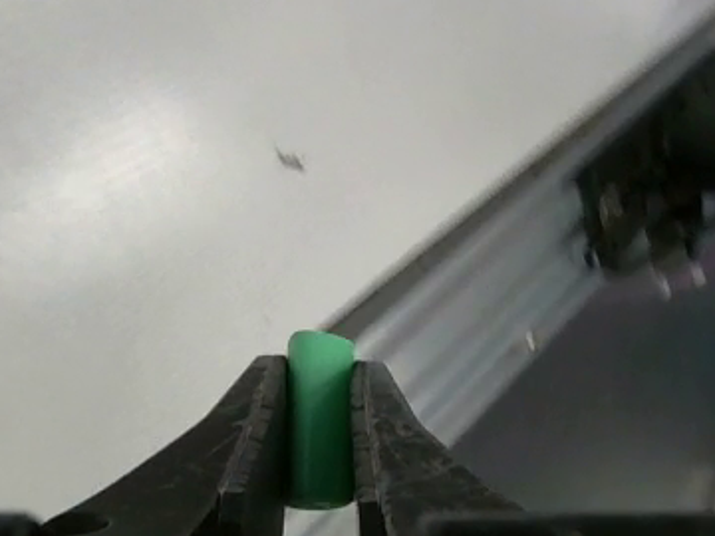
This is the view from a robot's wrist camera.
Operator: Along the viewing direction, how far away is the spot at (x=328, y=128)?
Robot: About 31.2 cm.
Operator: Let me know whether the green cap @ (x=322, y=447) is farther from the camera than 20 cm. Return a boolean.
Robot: False
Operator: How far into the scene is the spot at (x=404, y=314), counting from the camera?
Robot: About 35.9 cm.
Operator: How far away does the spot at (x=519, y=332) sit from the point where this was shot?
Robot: About 42.9 cm.
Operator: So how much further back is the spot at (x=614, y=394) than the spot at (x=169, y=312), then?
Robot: About 24.9 cm.
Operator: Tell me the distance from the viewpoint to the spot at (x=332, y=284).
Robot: About 32.7 cm.
